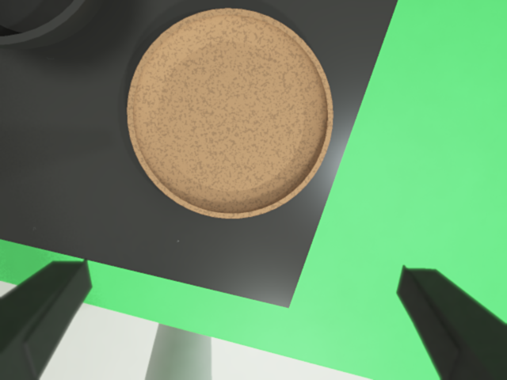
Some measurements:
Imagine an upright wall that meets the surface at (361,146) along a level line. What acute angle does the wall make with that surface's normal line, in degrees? Approximately 0 deg
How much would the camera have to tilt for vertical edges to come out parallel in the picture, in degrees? Approximately 77 deg
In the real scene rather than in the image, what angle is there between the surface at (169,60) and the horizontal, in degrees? Approximately 21 deg
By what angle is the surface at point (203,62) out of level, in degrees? Approximately 0 deg
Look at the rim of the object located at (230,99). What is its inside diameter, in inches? Approximately 5 inches
